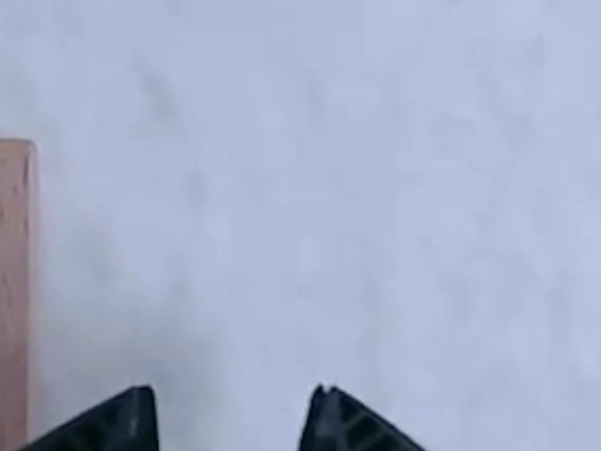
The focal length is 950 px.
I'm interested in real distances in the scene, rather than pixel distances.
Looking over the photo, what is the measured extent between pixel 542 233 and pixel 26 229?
83 mm

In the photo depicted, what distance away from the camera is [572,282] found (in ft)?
0.520

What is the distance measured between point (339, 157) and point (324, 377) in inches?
1.41

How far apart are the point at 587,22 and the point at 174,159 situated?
0.071 m

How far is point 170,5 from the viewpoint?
15.6cm

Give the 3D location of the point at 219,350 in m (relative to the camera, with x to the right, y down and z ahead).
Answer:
(-0.013, 0.020, 0.151)

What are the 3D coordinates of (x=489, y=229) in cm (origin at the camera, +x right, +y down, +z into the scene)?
(3.1, 0.1, 15.8)

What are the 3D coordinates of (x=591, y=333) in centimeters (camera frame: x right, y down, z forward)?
(4.7, 1.8, 15.8)

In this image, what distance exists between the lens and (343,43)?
0.159m

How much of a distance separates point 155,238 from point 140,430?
40 mm

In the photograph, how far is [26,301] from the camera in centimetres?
14.3

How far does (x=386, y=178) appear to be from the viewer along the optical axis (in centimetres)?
15.7

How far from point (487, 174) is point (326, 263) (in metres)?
0.030

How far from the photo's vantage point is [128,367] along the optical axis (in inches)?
5.89

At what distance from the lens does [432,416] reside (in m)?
0.154

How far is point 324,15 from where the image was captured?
6.26 inches

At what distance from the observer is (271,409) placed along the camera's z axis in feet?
0.497

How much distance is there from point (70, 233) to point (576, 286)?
0.269 ft
